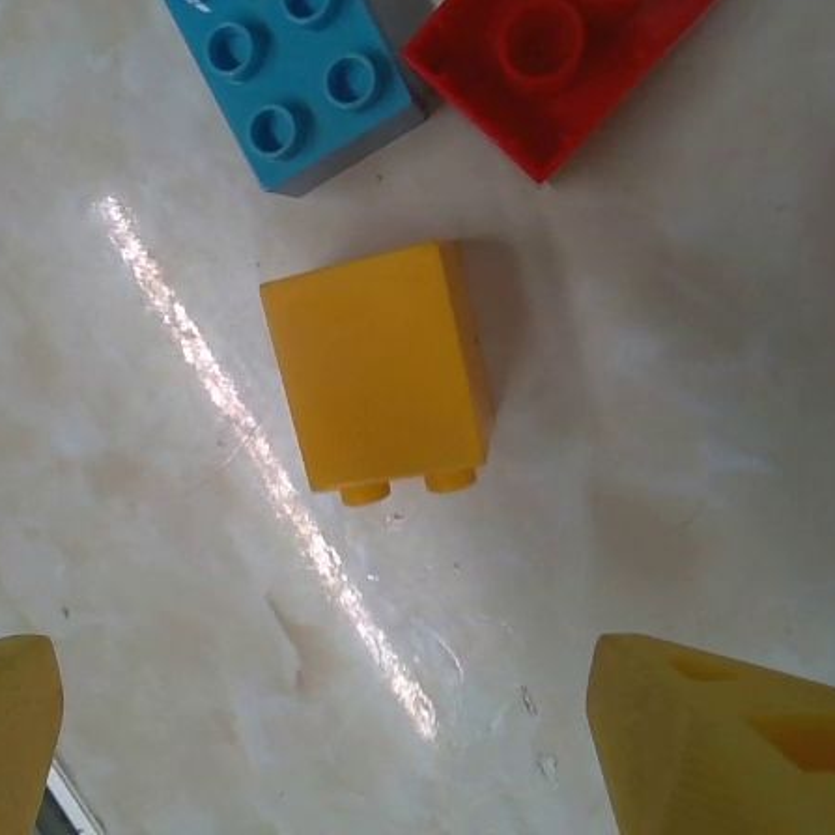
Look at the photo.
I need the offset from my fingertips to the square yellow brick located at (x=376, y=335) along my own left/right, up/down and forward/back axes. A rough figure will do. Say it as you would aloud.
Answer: right one centimetre; up three centimetres; forward five centimetres
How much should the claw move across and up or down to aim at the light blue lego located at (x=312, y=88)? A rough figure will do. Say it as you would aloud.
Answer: left zero centimetres; up six centimetres
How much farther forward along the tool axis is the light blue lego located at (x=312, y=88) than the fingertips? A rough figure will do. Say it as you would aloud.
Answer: seven centimetres
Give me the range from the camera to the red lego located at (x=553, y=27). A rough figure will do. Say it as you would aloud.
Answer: twelve centimetres
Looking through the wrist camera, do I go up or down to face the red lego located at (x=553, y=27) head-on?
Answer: up
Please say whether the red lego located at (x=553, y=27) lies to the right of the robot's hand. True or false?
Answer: true
